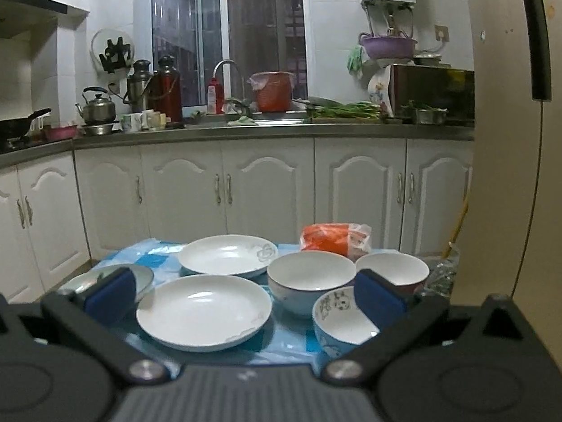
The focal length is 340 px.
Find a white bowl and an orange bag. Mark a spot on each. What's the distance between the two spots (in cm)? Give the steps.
White bowl: at (299, 278), depth ≈ 45.3 cm
Orange bag: at (349, 241), depth ≈ 48.5 cm
Difference in the image plane ≈ 9.2 cm
Depth difference = 48.5 - 45.3 = 3.2 cm
Straight-line distance = √(difference in the image plane² + depth difference²) = √(9.2² + 3.2²) = 9.7 cm
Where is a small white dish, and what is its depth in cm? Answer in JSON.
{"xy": [194, 312], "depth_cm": 41.3}
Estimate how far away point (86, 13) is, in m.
1.63
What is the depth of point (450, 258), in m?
1.20
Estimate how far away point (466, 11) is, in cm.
137.8
